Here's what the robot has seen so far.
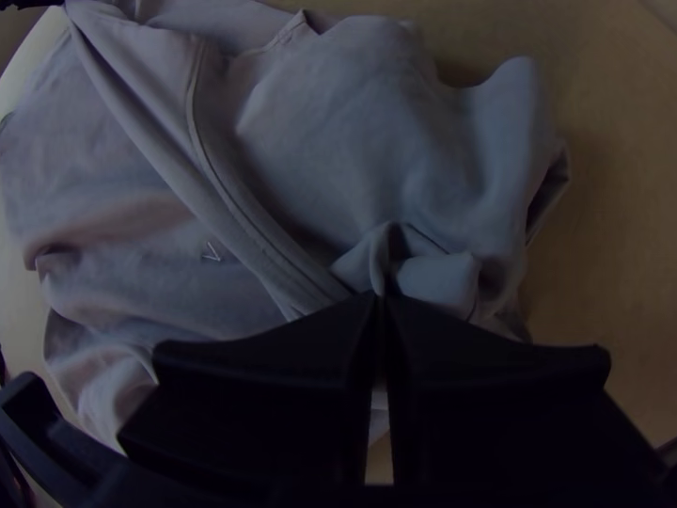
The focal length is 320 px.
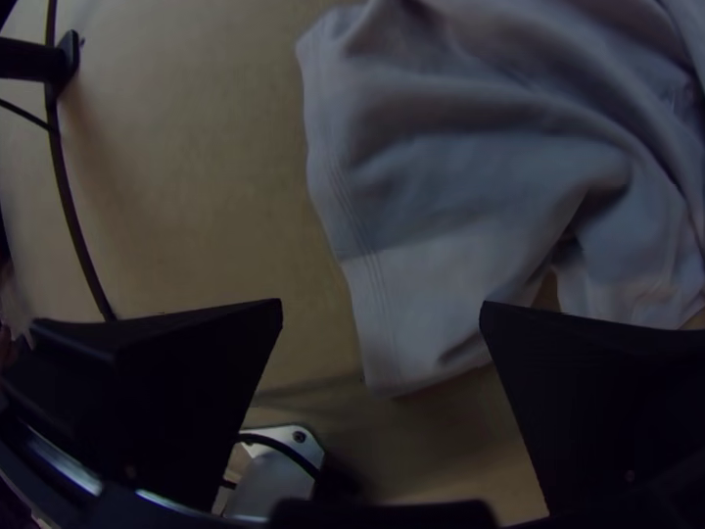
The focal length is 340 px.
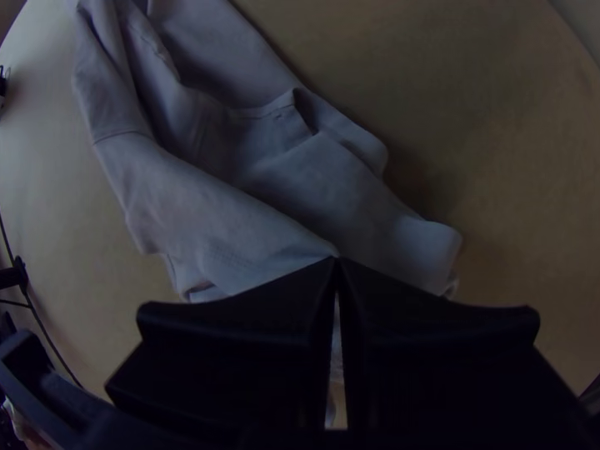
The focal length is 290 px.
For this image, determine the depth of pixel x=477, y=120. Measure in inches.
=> 6.5 inches
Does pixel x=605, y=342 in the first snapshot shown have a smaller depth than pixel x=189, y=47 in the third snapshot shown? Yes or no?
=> yes
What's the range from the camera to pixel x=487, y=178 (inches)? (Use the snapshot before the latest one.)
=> 3.9 inches
